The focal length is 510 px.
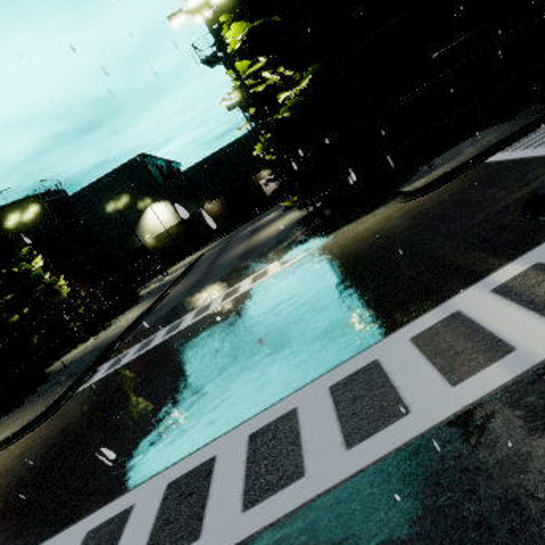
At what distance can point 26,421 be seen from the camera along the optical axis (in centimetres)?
1928

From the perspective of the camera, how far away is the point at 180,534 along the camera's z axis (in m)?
6.18

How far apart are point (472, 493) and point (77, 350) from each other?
121 feet

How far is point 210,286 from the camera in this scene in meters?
28.1

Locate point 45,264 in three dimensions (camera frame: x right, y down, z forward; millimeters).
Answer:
(-17062, -507, 40934)

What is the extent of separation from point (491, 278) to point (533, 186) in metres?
4.43

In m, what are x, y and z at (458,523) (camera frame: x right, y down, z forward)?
(1.47, 1.98, 3.80)

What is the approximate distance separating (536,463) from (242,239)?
1830 inches

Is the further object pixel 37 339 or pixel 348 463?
pixel 37 339

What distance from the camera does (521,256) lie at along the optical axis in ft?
25.3

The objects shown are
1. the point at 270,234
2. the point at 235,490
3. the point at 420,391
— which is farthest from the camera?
the point at 270,234

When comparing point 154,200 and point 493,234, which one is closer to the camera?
point 493,234

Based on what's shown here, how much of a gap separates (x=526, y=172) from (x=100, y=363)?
19675 mm

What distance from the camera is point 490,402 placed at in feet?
16.1

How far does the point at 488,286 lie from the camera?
7.42 m

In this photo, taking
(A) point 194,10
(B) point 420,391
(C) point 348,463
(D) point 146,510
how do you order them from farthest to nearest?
1. (A) point 194,10
2. (D) point 146,510
3. (B) point 420,391
4. (C) point 348,463

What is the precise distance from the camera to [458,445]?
15.1 ft

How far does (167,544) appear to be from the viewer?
6.16 meters

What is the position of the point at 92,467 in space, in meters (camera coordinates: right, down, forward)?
(-3.56, 3.96, 10.60)

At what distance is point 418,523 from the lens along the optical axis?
4051 mm

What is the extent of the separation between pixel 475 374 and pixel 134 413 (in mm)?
9342

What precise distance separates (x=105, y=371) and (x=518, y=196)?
17.3 meters

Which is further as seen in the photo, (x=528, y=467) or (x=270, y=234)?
(x=270, y=234)
